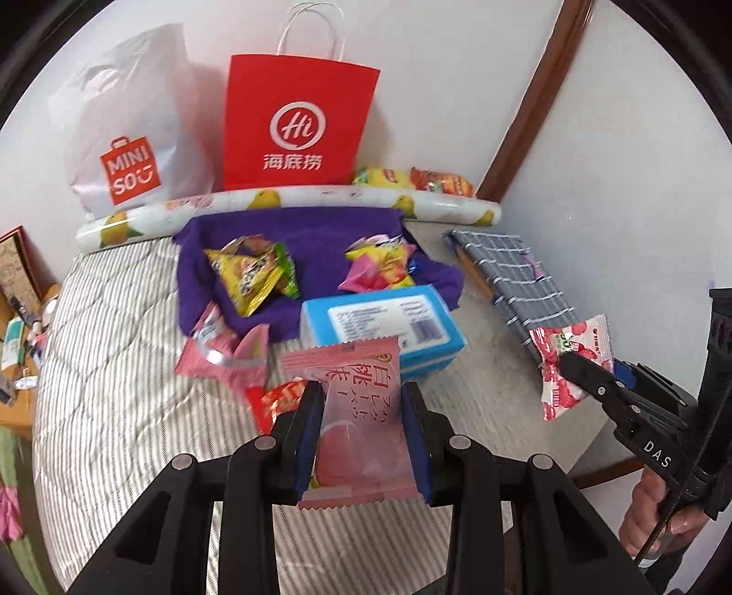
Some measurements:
Is distance camera to the fruit-print roll at (284, 202) smaller than 100cm? Yes
Is the spot at pixel (484, 235) less than 40cm out from the lens? No
Estimate the distance from the camera to the pink peach snack packet at (359, 421). About 10.7cm
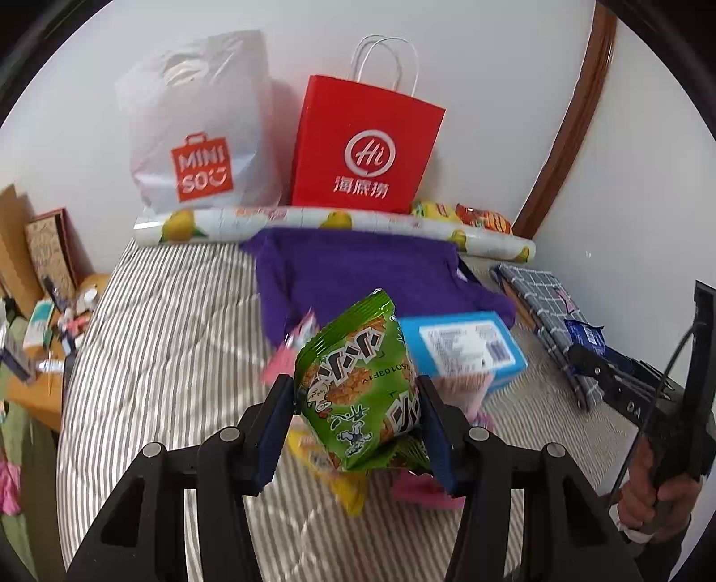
Is distance camera to the white plastic bag at (197, 130) smaller than 13cm? No
Is the striped bed at (169, 358) less than 40cm out from the lens? Yes
Estimate the distance from the camera to the puffy green snack bag at (358, 394). About 9.4cm
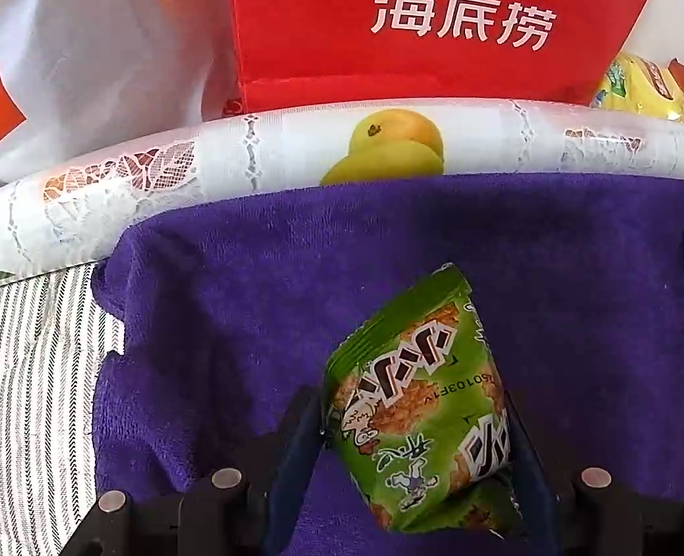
Is distance camera to the green packet at (417, 406) smaller than 14cm? Yes
Is the spot at pixel (480, 434) less than 3cm out from the lens? No
Estimate the distance from the camera to the purple towel at (549, 261). About 19.0cm
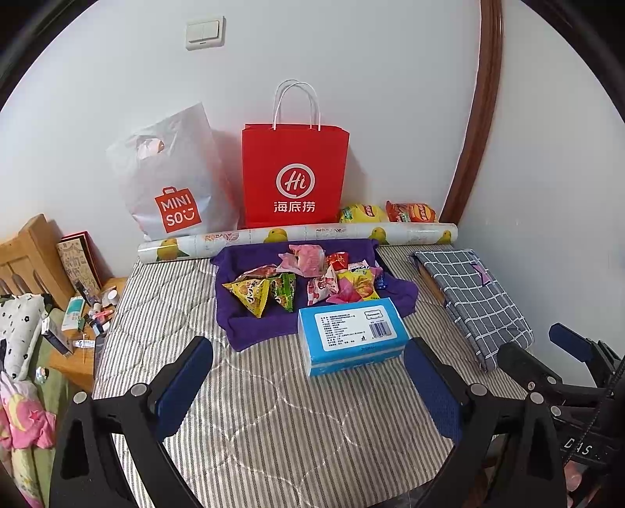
Is distance camera to the red paper bag at (295, 176) smaller than 80cm? Yes
Is the purple cloth at (250, 324) less than 70cm out from the lens? Yes
Estimate the distance from the camera to the blue tissue pack at (350, 334). About 32.8cm
